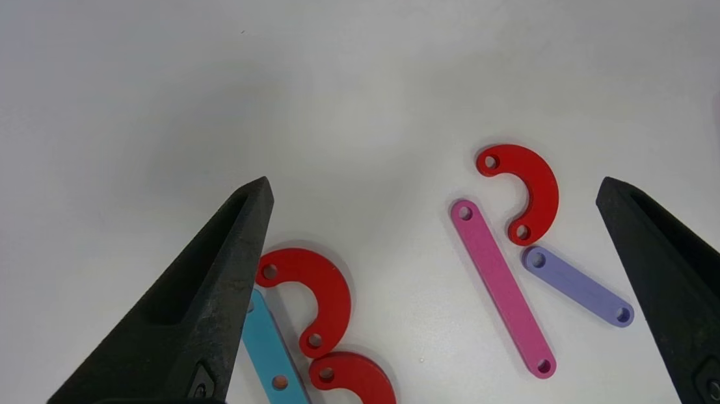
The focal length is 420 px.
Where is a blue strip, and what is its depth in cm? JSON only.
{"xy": [261, 334], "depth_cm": 24.9}
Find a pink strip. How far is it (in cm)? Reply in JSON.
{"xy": [466, 216], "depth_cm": 27.6}
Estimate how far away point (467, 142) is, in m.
0.278
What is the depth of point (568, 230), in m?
0.285
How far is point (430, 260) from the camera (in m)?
0.273
